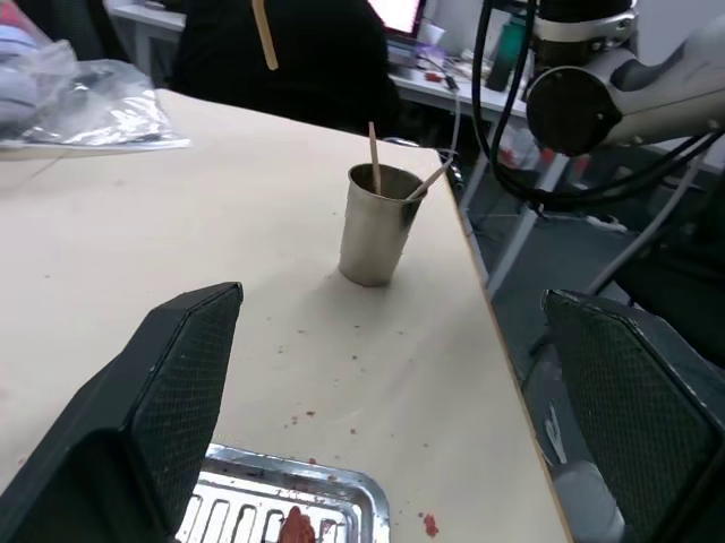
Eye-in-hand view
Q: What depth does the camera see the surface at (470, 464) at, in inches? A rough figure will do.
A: 10 inches.
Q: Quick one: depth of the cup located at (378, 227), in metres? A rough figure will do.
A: 0.33 metres.
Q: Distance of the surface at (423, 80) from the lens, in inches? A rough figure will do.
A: 49 inches.
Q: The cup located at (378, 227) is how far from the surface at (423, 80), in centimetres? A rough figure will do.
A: 107 centimetres.
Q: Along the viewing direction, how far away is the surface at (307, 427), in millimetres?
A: 248 millimetres.
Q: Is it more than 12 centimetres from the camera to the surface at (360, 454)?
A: Yes.
